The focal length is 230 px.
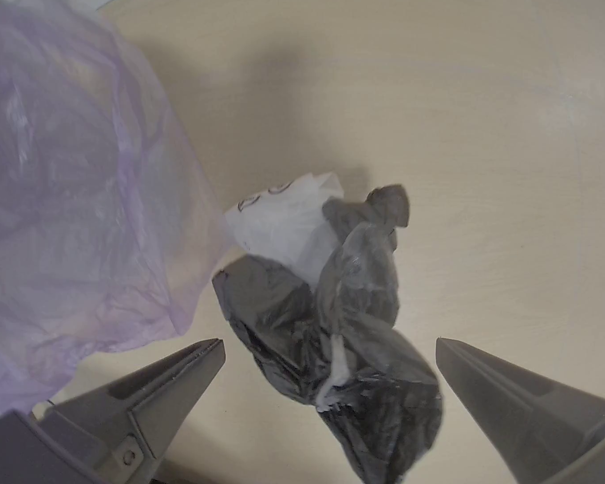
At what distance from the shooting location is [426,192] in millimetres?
205

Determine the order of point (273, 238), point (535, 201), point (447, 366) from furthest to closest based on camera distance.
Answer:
point (535, 201) → point (273, 238) → point (447, 366)

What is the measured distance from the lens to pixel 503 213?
0.643 ft

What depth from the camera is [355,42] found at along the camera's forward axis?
0.634 feet

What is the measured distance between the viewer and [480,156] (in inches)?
7.58

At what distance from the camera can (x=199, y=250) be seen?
0.241 meters

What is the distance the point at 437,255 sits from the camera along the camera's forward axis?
0.211 metres

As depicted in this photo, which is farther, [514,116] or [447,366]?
[514,116]

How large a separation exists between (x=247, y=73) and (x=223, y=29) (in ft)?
0.265

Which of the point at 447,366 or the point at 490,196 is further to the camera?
the point at 490,196

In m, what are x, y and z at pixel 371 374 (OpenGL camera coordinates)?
(0.023, -0.047, -0.072)

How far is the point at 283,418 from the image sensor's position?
254mm

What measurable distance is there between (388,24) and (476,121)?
15.1 centimetres

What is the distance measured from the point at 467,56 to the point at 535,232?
22.6 cm

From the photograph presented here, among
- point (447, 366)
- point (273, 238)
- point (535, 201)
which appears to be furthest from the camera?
point (535, 201)

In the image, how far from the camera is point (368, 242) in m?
0.120

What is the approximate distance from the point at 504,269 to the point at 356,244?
0.220m

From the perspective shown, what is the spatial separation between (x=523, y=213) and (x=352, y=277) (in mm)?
246

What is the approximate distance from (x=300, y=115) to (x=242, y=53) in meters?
0.108

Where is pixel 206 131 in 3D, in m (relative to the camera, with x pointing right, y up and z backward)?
(-0.106, 0.117, -0.225)

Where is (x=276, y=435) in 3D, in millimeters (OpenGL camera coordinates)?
(-41, -262, -260)

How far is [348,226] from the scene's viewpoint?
0.129m

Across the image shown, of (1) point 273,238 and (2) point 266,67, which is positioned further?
(2) point 266,67
